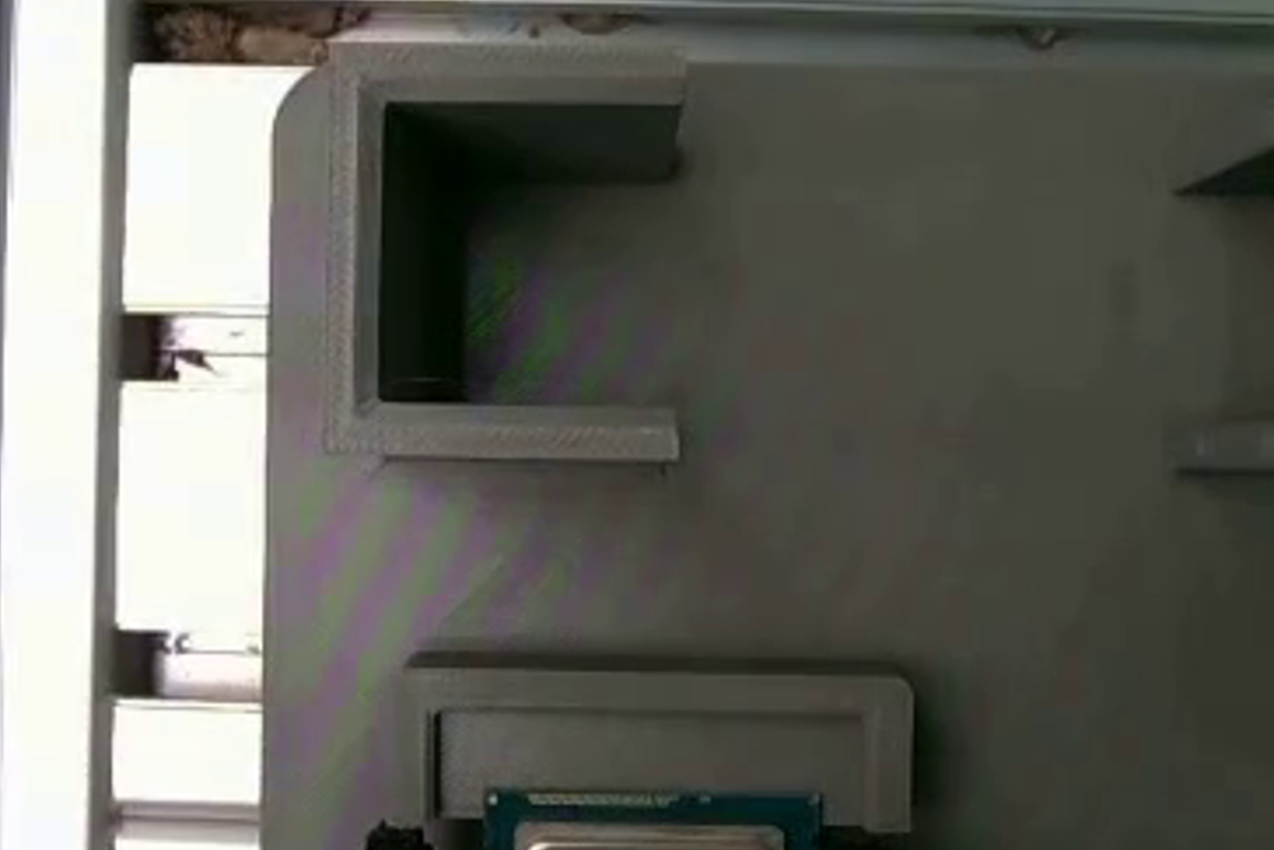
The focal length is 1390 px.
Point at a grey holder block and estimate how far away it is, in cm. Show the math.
Pixel: (827, 732)
Edge pixels: (412, 737), (913, 752)
Apparent size = √((913 - 412)² + (752 - 737)²) = 501 px
True size ≈ 5.6 cm
Distance from the camera = focal length · true size / apparent size = 1390 · 5.6 / 501 = 15.5 cm
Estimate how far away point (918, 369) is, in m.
0.165
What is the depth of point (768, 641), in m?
0.166
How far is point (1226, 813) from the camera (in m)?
0.165
